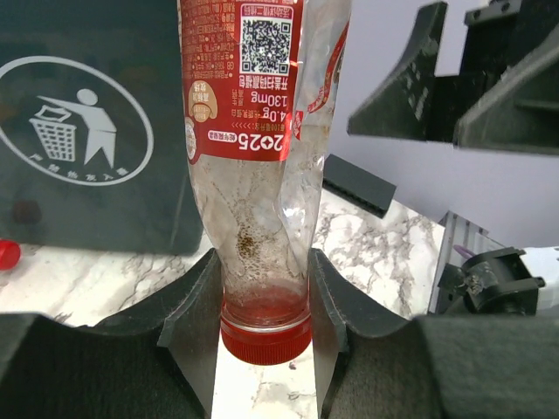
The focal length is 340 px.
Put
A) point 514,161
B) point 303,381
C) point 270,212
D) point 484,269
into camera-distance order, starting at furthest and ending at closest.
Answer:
point 514,161 > point 484,269 > point 303,381 > point 270,212

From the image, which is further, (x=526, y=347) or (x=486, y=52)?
(x=486, y=52)

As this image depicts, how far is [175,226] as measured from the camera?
41.7 centimetres

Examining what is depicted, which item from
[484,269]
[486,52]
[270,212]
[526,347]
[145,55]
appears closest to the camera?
[526,347]

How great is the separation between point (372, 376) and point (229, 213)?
0.071 metres

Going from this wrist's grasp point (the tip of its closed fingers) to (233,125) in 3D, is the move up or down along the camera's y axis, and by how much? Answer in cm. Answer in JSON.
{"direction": "up", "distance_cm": 4.4}

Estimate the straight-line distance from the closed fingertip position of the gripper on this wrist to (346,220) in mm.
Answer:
500

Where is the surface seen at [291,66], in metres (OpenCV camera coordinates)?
(0.002, -0.040, 0.094)

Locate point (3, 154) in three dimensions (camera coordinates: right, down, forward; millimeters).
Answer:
(-259, -55, 315)

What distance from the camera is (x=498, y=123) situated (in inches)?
6.36

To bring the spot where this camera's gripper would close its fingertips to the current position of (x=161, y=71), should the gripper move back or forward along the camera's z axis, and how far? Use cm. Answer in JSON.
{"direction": "forward", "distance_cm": 12.5}

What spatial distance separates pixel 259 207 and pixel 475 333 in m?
0.081

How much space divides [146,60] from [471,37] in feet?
0.808

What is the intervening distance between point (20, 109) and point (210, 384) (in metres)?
0.298

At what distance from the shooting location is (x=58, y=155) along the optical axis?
320mm

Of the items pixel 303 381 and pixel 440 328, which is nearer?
pixel 440 328

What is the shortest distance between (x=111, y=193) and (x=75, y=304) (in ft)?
0.448

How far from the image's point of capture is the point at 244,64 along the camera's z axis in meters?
0.092

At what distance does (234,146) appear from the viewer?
3.96 inches

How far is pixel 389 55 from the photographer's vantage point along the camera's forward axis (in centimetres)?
62.9

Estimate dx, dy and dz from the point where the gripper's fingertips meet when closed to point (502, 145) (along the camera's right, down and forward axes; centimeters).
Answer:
(11.5, -5.3, 1.8)

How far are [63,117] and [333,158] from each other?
54.0cm

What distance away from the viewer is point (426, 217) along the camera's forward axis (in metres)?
0.766

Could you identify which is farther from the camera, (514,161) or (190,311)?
(514,161)

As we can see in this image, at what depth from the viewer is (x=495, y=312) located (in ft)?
1.336

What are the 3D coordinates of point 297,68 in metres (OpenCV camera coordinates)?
(0.004, -0.040, 0.095)

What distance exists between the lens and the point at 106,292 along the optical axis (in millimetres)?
403
